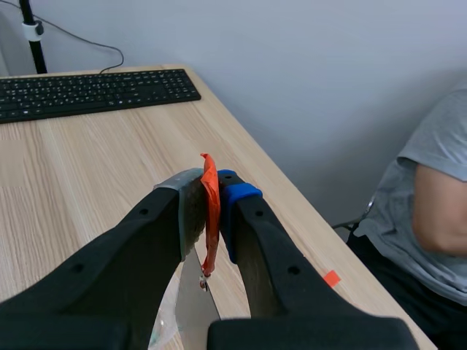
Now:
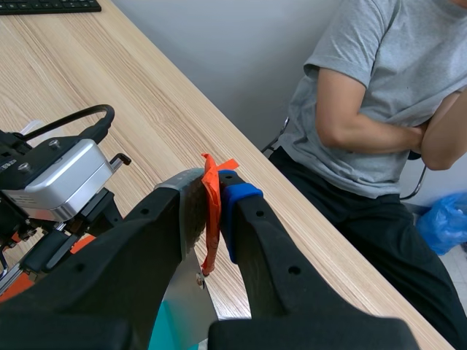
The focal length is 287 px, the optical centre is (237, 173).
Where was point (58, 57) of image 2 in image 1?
[165, 151]
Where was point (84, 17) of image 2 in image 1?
[185, 106]
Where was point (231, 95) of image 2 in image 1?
[308, 171]
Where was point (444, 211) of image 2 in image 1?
out of view
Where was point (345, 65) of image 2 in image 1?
[454, 168]
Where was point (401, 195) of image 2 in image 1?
out of view
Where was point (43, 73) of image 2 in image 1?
[152, 168]
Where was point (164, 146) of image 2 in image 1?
hidden
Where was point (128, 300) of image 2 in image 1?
on the gripper
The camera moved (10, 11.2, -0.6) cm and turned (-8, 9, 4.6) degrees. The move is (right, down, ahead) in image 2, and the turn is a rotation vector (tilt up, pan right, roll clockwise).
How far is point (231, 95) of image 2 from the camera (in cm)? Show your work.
In image 1: (308, 171)
Lens distortion: small
With the camera's turn undone = (308, 171) rotated by (8, -9, -4.6) degrees = (260, 127)
Disparity in y = 127 - 95 = 32 px
Pixels from centre = 127 - 173 = -46 px
Depth = (focal length * move down - pixels from centre * move ahead) / disparity = (287 * 11.2 - (-46) * (-0.6)) / 32 = (3214.4 - 27.6) / 32 = 3186.8 / 32 = 99.6 cm
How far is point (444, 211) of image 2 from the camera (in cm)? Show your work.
In image 1: out of view, so can't triangulate
Estimated depth: about 150.9 cm
